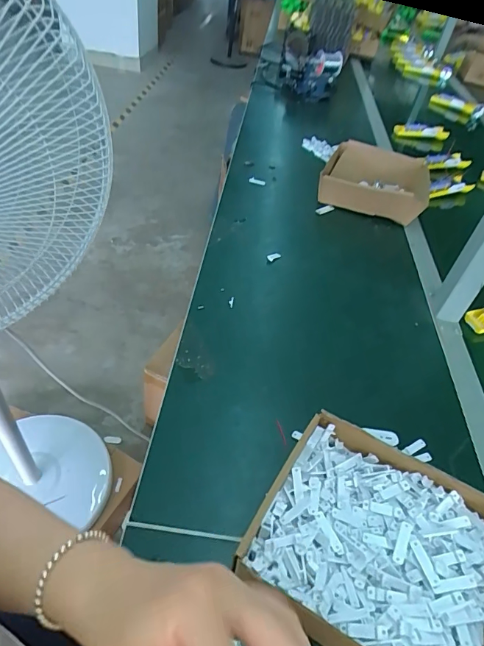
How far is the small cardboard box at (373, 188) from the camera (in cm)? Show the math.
Opposite edges: (320, 171), (429, 200)
Physical size ≈ 25.6 cm
Size in the image = √((429 − 320)² + (200 − 171)²) = 113 px
Focal length ≈ 420 px
Depth = focal length × physical size ÷ size in the image = 420 × 25.6 ÷ 113 = 95.2 cm
